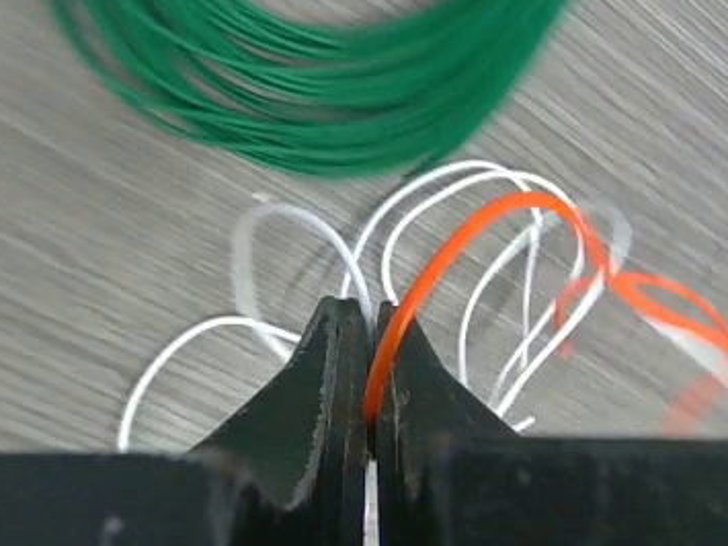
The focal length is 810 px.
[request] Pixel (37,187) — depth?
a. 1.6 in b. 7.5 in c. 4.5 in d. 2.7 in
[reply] b
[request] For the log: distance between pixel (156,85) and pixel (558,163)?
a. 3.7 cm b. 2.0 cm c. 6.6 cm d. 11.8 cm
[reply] d
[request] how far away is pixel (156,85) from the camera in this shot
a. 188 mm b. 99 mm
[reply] a
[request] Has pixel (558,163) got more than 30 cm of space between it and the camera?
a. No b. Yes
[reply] a
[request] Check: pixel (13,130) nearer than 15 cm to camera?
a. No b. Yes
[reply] a
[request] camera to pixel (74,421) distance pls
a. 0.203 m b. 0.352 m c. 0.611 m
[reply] a
